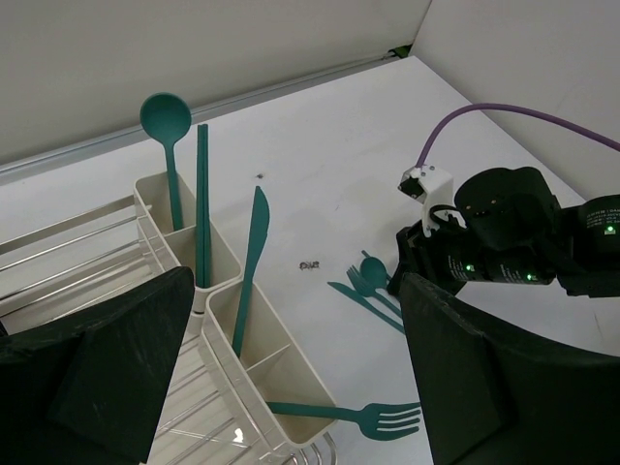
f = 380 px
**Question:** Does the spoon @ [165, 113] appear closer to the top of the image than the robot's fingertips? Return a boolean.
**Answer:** True.

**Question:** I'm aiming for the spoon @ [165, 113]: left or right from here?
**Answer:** Pretty sure it's left.

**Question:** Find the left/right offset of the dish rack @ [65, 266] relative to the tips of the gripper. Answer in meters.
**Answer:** Roughly 0.287 meters to the left for the dish rack @ [65, 266].

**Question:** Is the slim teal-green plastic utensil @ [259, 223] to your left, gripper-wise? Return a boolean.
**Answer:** true

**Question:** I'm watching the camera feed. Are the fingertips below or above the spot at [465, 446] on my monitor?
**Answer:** The fingertips appear above the spot at [465, 446] in the photo.

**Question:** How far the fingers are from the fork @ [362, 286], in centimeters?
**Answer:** It measures 38.5 centimeters.

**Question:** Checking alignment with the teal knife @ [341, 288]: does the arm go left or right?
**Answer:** Right!

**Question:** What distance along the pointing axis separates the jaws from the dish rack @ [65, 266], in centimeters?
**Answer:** The dish rack @ [65, 266] is 17.3 centimeters ahead.

